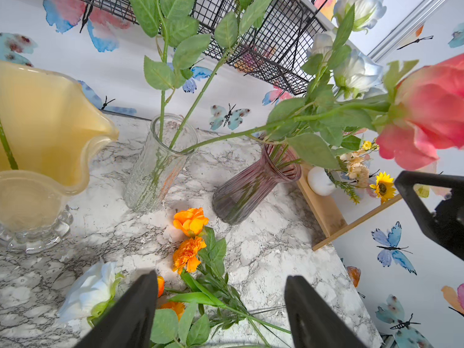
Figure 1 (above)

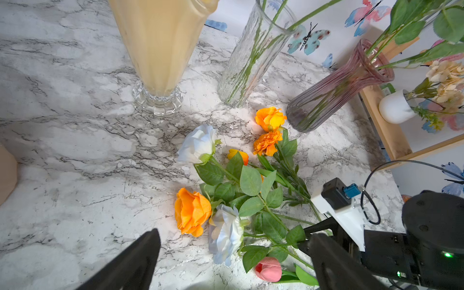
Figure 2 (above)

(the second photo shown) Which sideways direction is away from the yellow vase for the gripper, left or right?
right

